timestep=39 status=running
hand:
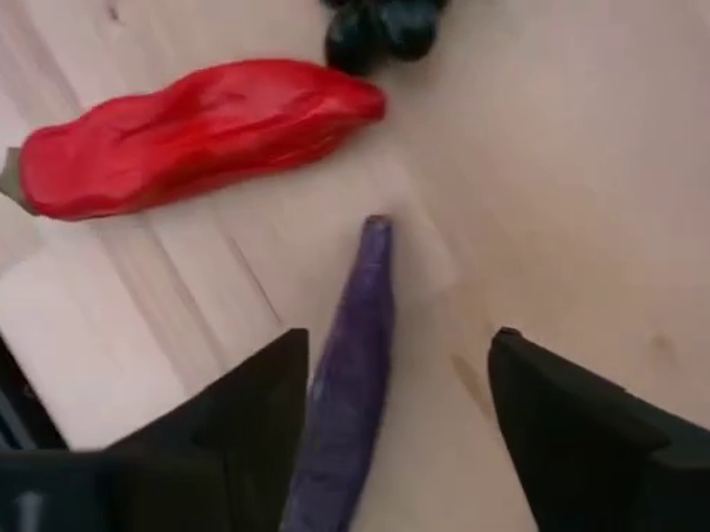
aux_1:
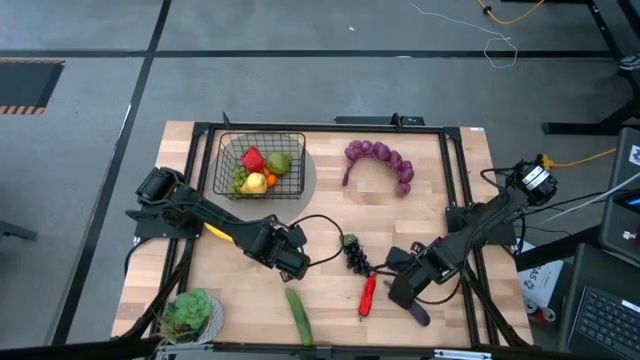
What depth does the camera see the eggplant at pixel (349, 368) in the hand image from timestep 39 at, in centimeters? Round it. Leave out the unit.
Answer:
15
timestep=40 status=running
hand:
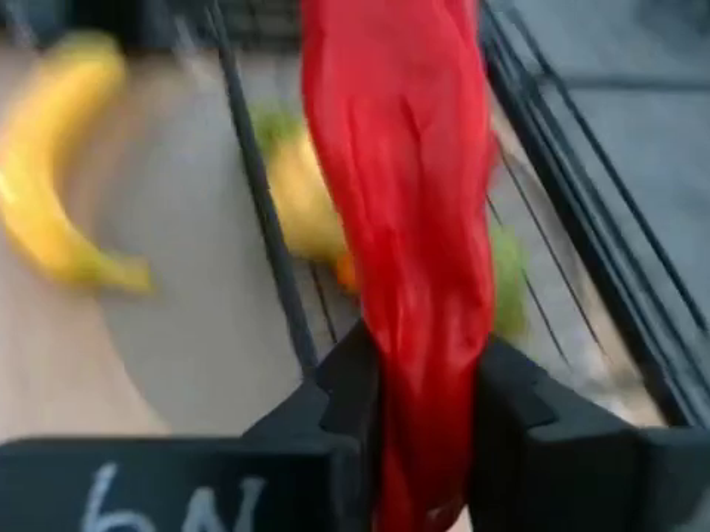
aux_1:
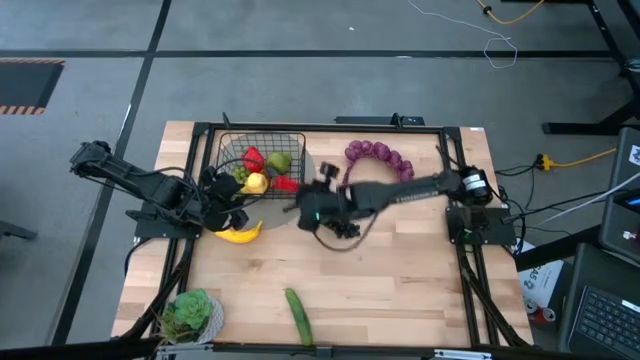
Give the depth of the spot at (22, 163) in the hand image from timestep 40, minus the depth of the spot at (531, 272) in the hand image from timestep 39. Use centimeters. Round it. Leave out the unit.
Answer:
12
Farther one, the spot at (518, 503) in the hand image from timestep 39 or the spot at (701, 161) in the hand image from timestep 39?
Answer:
spot at (518, 503) in the hand image from timestep 39
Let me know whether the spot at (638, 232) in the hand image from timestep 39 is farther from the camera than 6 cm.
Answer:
yes
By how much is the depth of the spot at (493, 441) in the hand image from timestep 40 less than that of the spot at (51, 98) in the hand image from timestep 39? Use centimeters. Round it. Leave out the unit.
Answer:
11
